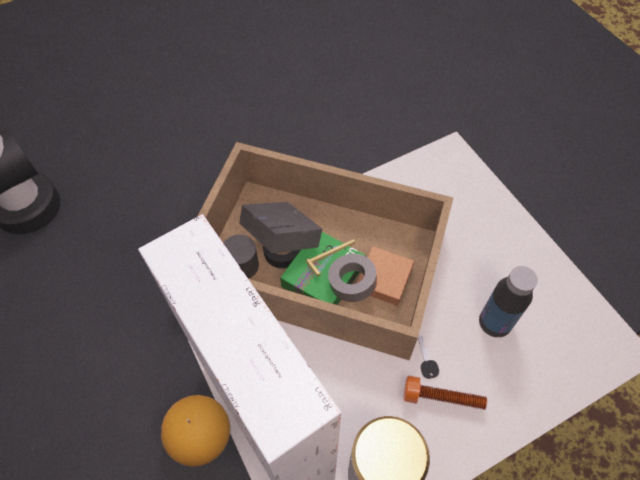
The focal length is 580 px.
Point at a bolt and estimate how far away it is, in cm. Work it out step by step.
Pixel: (440, 394)
Edges: (404, 388), (486, 404)
Apparent size = √((486 - 404)² + (404 - 388)²) = 84 px
Actual size ≈ 9.5 cm
Depth = focal length · actual size / apparent size = 580 · 9.5 / 84 = 65.6 cm
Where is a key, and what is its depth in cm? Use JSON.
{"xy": [427, 363], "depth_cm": 69.6}
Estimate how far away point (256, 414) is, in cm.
38.4
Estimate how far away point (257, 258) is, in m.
0.75
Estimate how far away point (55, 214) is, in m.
0.81
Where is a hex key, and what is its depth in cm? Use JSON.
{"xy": [325, 255], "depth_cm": 73.8}
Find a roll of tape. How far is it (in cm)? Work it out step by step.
Pixel: (349, 266)
Edges: (329, 278), (376, 278)
Apparent size = 376 - 329 = 47 px
Actual size ≈ 5.7 cm
Depth = focal length · actual size / apparent size = 580 · 5.7 / 47 = 70.3 cm
